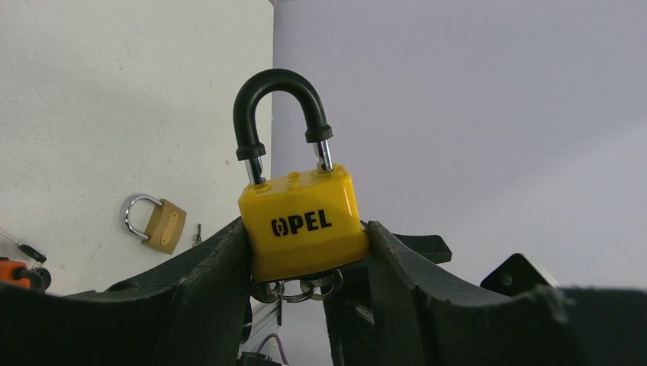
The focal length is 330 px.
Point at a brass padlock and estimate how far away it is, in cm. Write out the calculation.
Location: (160, 235)
Edges: (144, 243), (160, 200)
Span in the image = sqrt((160 - 144)^2 + (243 - 200)^2) = 46 px
Real span ≈ 6.2 cm
Depth = focal length * real span / span in the image = 330 * 6.2 / 46 = 44.5 cm
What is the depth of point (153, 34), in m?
0.449
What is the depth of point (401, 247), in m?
0.106
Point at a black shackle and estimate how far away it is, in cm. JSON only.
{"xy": [275, 79], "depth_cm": 11.3}
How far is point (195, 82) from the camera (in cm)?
53.4
